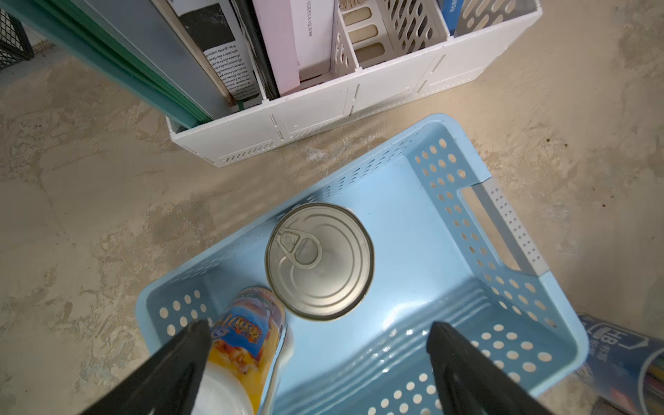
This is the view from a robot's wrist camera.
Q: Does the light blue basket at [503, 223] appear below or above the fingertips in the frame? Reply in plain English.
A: In the frame, the light blue basket at [503, 223] is above the fingertips.
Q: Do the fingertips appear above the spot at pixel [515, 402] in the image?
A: Yes.
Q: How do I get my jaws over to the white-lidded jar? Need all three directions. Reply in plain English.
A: Shift 5.2 centimeters to the left, 6.2 centimeters down and 3.6 centimeters forward.
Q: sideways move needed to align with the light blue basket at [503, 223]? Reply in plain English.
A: Probably 14.5 centimeters to the right.
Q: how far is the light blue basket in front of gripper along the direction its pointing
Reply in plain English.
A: 9.6 centimeters or so.
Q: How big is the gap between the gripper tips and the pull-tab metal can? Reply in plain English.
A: The fingertips are 5.9 centimeters from the pull-tab metal can.
